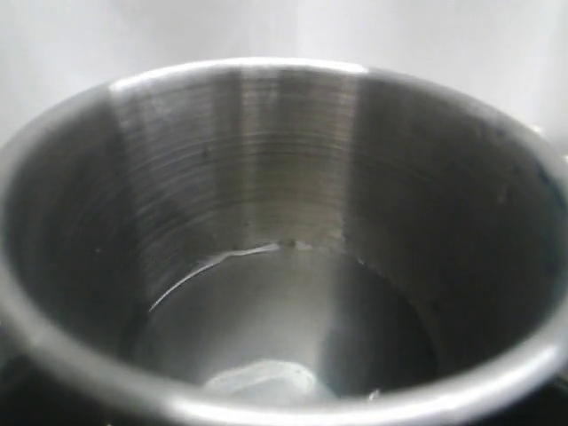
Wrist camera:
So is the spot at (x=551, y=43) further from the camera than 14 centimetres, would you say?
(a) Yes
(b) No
a
